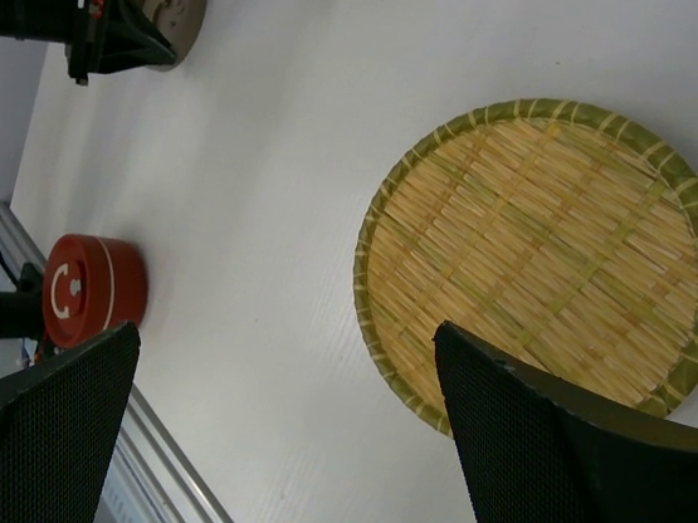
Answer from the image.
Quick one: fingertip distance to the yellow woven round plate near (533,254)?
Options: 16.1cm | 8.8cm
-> 16.1cm
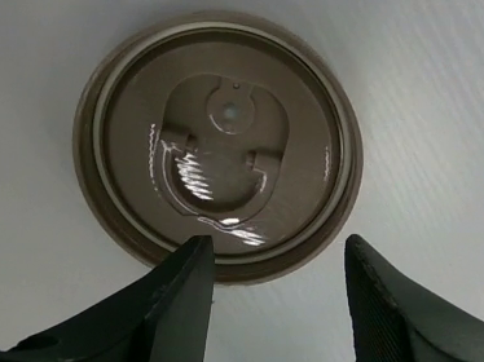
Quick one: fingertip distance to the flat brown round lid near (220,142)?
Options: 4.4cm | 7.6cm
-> 7.6cm
